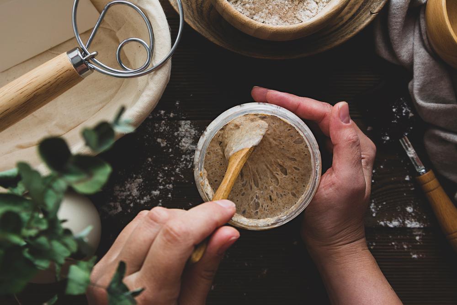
Tell me if the glass jar of sourdough starter at [310, 168] would slide into a 200 mm opening without touching the sides. (Y/N) Answer: Y.
The glass jar of sourdough starter at [310, 168] is how far from the camera? Answer: Looks like 362 mm.
What is the depth value of the wooden spoon at [242, 150]? Answer: I'd estimate 341 mm.
